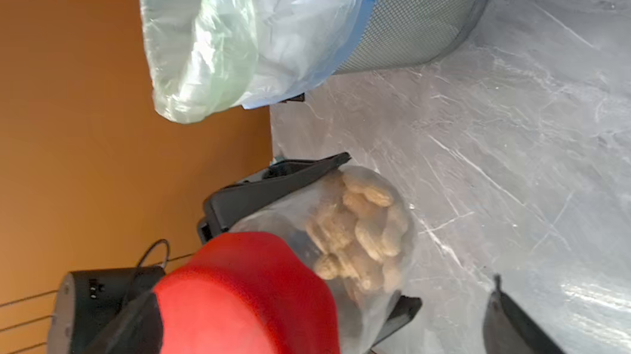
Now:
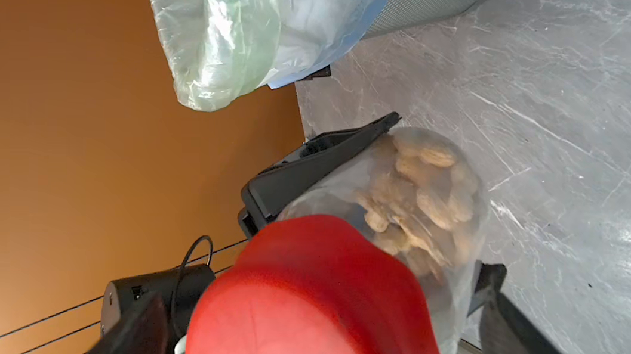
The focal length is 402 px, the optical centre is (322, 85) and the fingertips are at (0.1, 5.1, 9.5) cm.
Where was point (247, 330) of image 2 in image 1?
[188, 318]
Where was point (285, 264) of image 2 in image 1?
[228, 268]
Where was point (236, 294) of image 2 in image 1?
[184, 286]
